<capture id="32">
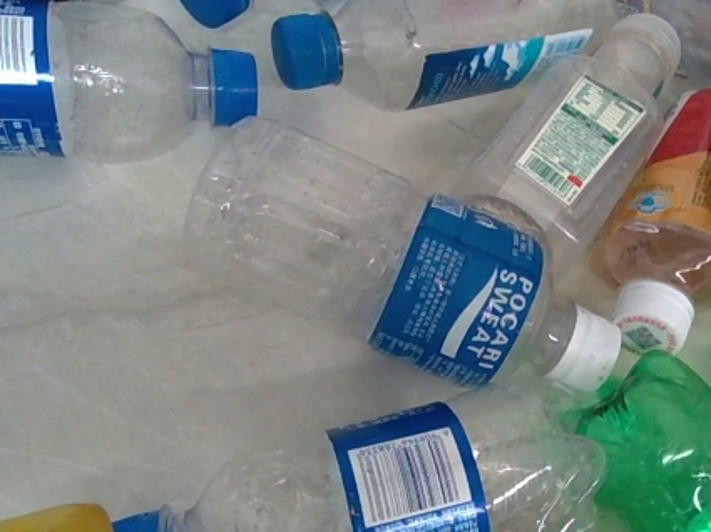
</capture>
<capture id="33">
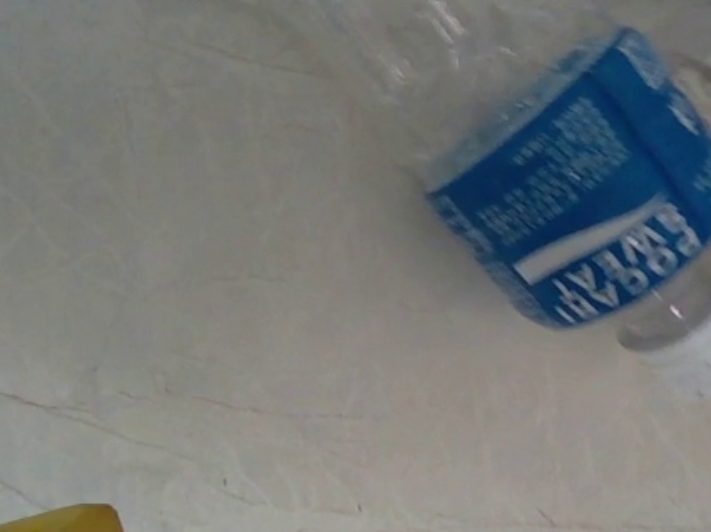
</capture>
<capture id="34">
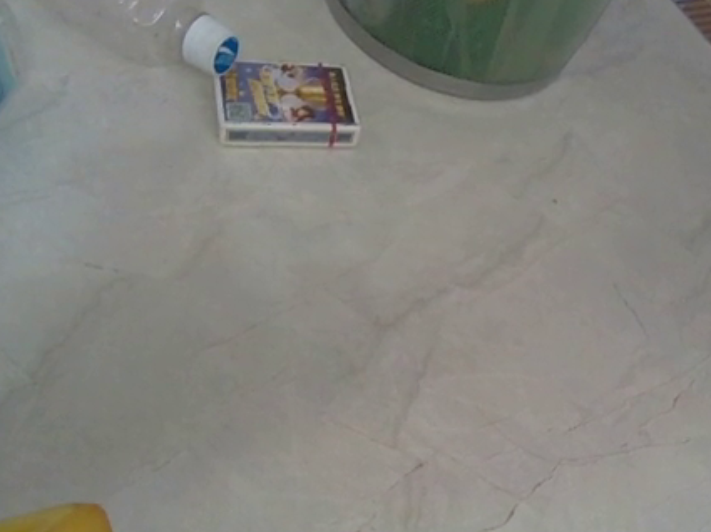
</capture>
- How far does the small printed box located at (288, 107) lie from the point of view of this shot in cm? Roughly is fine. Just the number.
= 42
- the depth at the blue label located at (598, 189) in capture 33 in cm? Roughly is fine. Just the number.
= 13
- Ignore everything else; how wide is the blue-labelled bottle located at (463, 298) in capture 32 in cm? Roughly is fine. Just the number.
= 6
